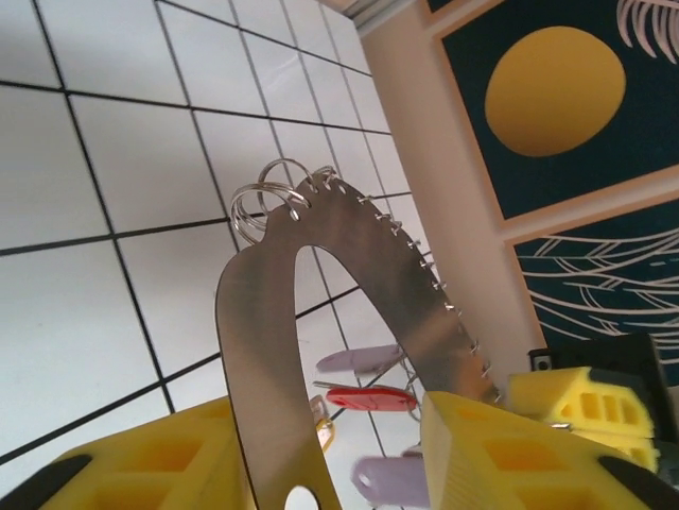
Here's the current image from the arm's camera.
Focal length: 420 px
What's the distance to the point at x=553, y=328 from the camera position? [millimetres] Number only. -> 657
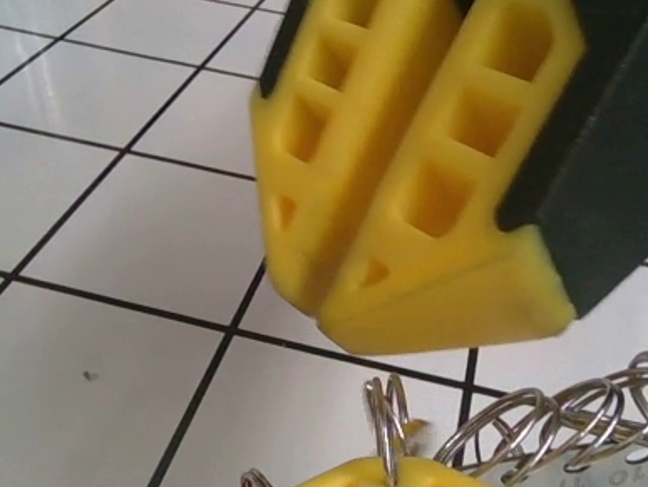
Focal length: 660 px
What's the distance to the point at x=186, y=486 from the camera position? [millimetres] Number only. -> 229
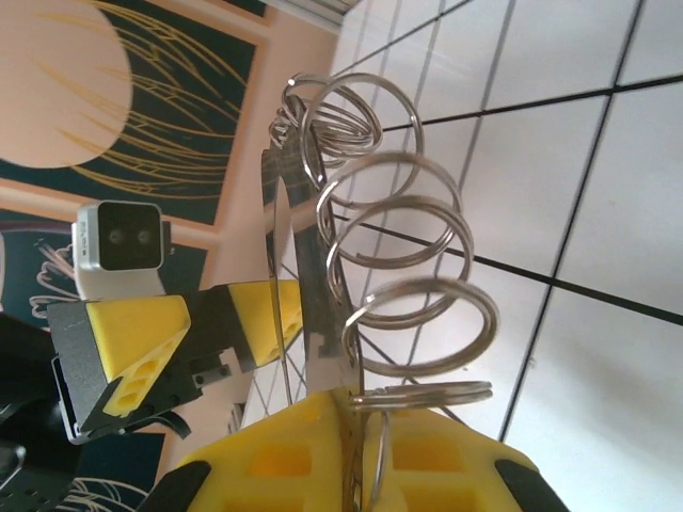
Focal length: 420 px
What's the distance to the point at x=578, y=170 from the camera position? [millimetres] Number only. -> 219
